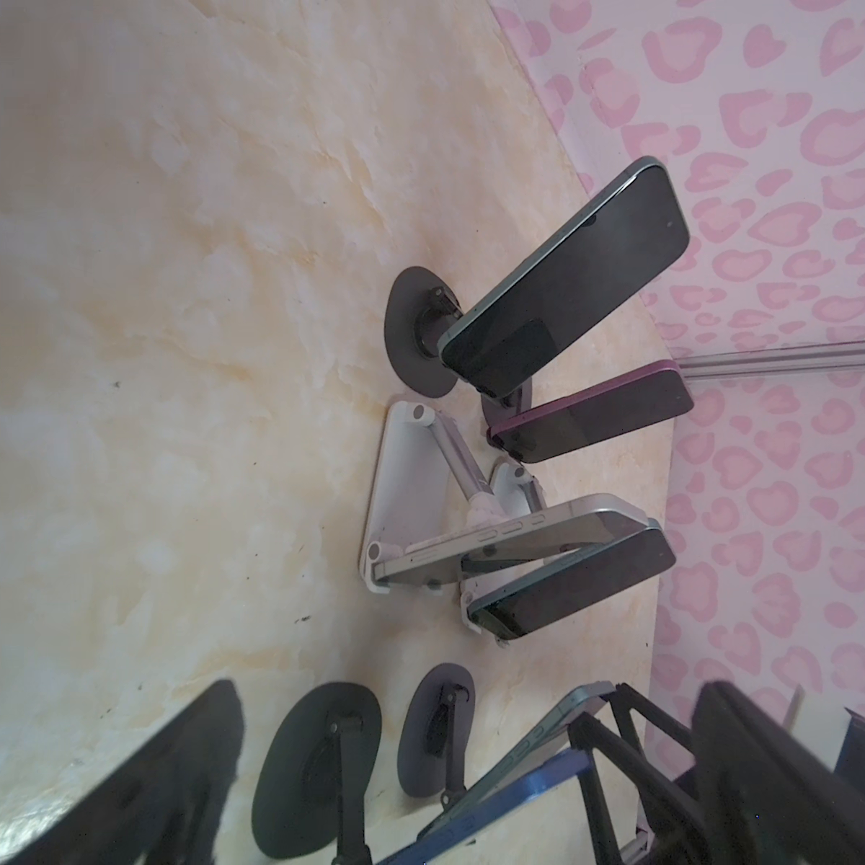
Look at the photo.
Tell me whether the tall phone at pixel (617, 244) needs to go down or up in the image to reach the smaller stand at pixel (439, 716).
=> down
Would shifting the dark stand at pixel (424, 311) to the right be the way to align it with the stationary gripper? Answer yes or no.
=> yes
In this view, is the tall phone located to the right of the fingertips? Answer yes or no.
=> yes
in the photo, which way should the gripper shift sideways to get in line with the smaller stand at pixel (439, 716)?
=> left
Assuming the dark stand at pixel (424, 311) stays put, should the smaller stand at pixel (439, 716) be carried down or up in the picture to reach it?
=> up
